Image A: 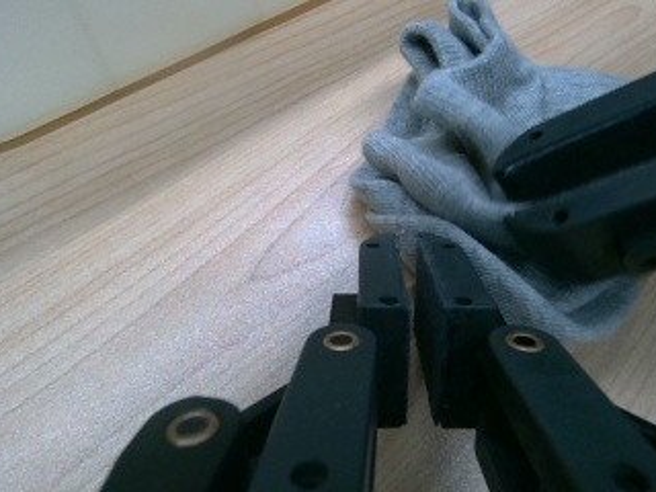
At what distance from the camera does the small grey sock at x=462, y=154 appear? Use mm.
about 100 mm

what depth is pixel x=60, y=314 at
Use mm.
about 112 mm

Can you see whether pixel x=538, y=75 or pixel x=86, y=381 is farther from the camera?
pixel x=538, y=75

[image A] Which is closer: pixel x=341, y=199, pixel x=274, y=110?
pixel x=341, y=199

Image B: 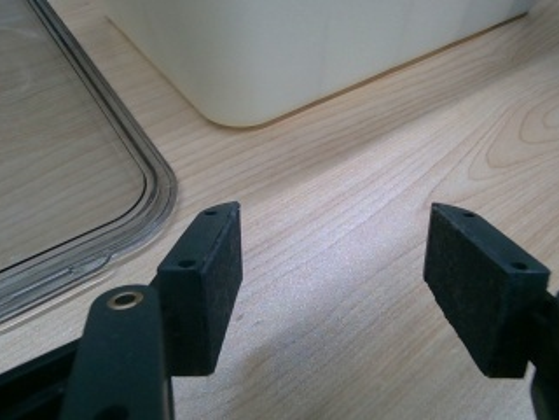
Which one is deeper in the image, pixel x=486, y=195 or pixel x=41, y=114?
pixel x=41, y=114

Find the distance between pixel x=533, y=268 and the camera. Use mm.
about 65 mm

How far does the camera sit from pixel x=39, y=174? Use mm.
about 168 mm

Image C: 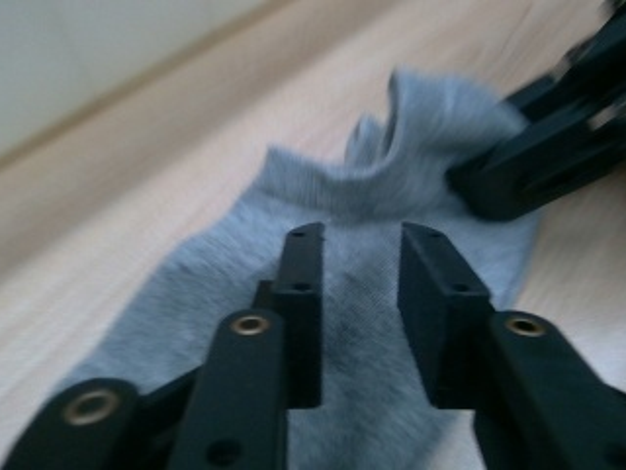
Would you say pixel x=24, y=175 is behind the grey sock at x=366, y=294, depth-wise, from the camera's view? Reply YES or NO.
YES

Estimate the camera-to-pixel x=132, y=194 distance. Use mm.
about 142 mm

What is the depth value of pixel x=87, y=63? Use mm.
about 145 mm

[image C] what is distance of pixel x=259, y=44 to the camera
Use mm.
about 186 mm

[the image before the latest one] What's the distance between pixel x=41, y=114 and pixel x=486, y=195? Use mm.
about 218 mm

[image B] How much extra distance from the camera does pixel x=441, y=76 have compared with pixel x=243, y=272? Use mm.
about 86 mm

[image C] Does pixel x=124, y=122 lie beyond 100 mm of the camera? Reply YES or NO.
YES

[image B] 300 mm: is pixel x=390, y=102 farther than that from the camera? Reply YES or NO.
NO

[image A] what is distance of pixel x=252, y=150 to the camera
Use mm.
about 139 mm

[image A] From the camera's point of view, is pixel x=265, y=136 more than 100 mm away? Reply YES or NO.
YES

